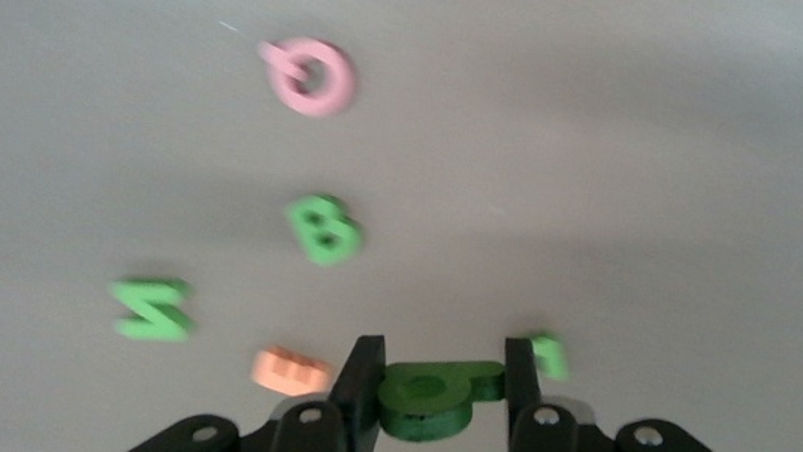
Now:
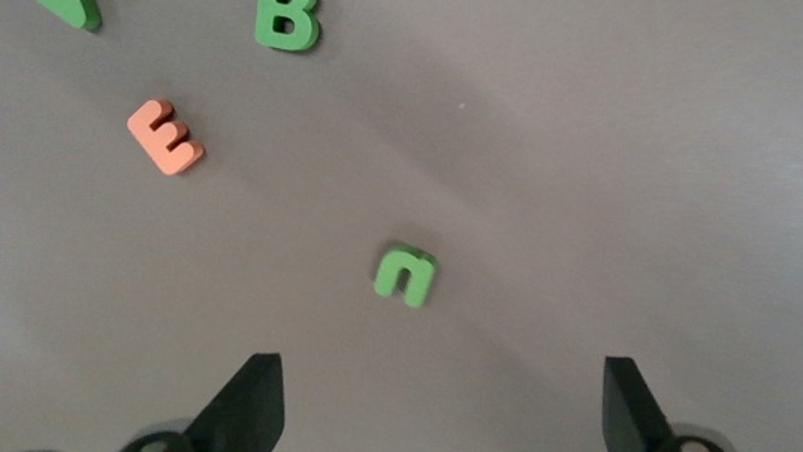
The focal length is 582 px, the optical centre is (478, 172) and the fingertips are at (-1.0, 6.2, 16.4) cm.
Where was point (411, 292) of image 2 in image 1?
[554, 370]
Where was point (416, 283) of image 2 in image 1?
[553, 362]
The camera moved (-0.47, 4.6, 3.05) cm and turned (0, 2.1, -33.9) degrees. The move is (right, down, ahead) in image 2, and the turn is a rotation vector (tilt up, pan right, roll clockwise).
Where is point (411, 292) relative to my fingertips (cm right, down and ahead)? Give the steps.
Match in image 1: (554, 370)
Lens distortion: small
With the camera's turn undone = (554, 370) rotated by (0, -2.1, 33.9) degrees = (411, 373)
Disparity in y = 373 − 292 = 81 px
Pixels from centre = 373 − 172 = 201 px
Depth = (focal length × move down − pixels from centre × move ahead) / disparity = (582 × 4.6 − 201 × 3.05) / 81 = (2677.2 − 613.05) / 81 = 2064.15 / 81 = 25.5 cm
Right of the camera = (x − centre x) × depth / focal length = (411 − 478) × 25.5 / 582 = -2.9 cm
Down from the camera = (y − centre y) × depth / focal length = (292 − 172) × 25.5 / 582 = 5.3 cm
From the fingertips = (right, down, depth) − fingertips = (-2.9, 5.3, 25.5) − (-1.0, 6.2, 16.4) = (-1.9, -0.9, 9.1) cm
Would closing now pinch that exact spot? no
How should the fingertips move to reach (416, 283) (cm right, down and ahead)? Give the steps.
Match in image 1: (553, 362)
Lens distortion: small
With the camera's turn undone = (553, 362) rotated by (0, -2.1, 33.9) degrees = (414, 365)
Disparity in y = 365 − 283 = 82 px
Pixels from centre = 365 − 172 = 193 px
Depth = (focal length × move down − pixels from centre × move ahead) / disparity = (582 × 4.6 − 193 × 3.05) / 82 = (2677.2 − 588.65) / 82 = 2088.55 / 82 = 25.5 cm
Right of the camera = (x − centre x) × depth / focal length = (416 − 478) × 25.5 / 582 = -2.7 cm
Down from the camera = (y − centre y) × depth / focal length = (283 − 172) × 25.5 / 582 = 4.9 cm
From the fingertips = (right, down, depth) − fingertips = (-2.7, 4.9, 25.5) − (-1.0, 6.2, 16.4) = (-1.7, -1.3, 9.1) cm
Would closing now pinch that exact spot? no
